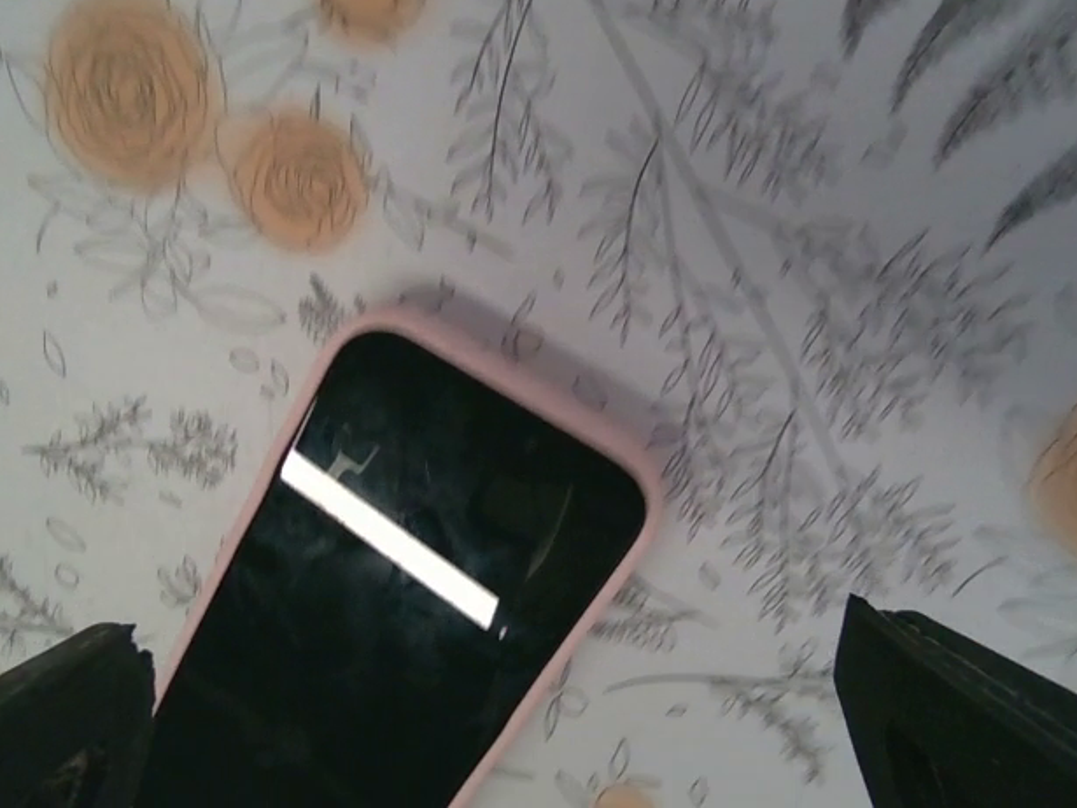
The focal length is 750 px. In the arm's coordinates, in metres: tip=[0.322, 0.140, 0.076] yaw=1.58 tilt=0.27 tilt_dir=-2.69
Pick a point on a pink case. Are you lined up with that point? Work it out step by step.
Pink case: pixel (445, 342)
Spot straight below the gripper: (546, 510)
Offset right in the picture ≈ -0.022 m
Offset up in the picture ≈ 0.031 m
Picture right, in the arm's axes = (cos(yaw), sin(yaw)) = (cos(1.58), sin(1.58)) = (-0.009, 1.000)
Picture up, in the arm's axes = (-sin(yaw), cos(yaw)) = (-1.000, -0.009)
Move = offset right × picture right + offset up × picture up = -0.022 × (-0.009, 1.000) + 0.031 × (-1.000, -0.009) = (-0.031, -0.022) m
New position = tip + move = (0.322, 0.140) + (-0.031, -0.022) = (0.291, 0.118) m
Distance to move = √((-0.031)² + (-0.022)²) = 0.038 m
Lined up (within 0.02 m)? 0.038 ≥ 0.02, so no
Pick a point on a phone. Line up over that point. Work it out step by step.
Phone: pixel (445, 523)
Spot straight below the gripper: (546, 510)
Offset right in the picture ≈ -0.021 m
Offset up in the picture ≈ -0.004 m
Picture right, in the arm's axes = (cos(yaw), sin(yaw)) = (cos(1.58), sin(1.58)) = (-0.009, 1.000)
Picture up, in the arm's axes = (-sin(yaw), cos(yaw)) = (-1.000, -0.009)
Move = offset right × picture right + offset up × picture up = -0.021 × (-0.009, 1.000) + (-0.004) × (-1.000, -0.009) = (0.004, -0.021) m
New position = tip + move = (0.322, 0.140) + (0.004, -0.021) = (0.326, 0.119) m
Distance to move = √(0.004² + (-0.021)²) = 0.021 m
Already lined up (within 0.02 m)? 0.021 ≥ 0.02, so no
